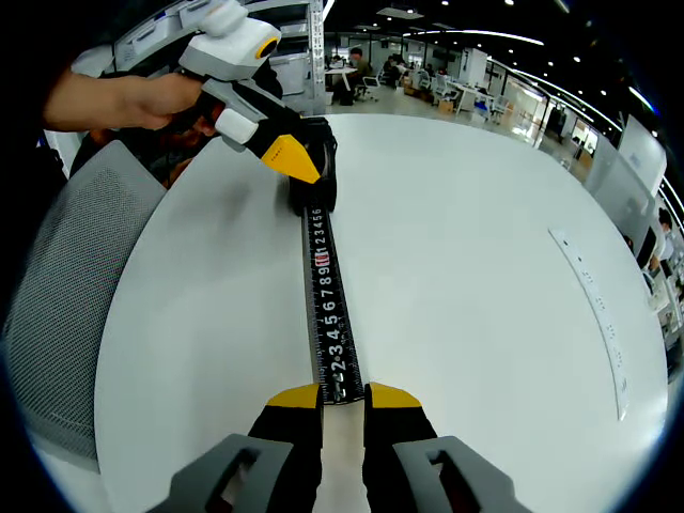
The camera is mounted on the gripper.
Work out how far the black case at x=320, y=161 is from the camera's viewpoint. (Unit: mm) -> 186
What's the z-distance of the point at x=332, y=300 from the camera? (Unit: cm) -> 13.9
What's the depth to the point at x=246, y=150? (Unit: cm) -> 32.9
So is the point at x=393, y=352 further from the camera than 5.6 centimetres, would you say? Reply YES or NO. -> YES
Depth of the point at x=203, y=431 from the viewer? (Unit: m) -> 0.100
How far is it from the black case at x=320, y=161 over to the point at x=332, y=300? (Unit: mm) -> 127
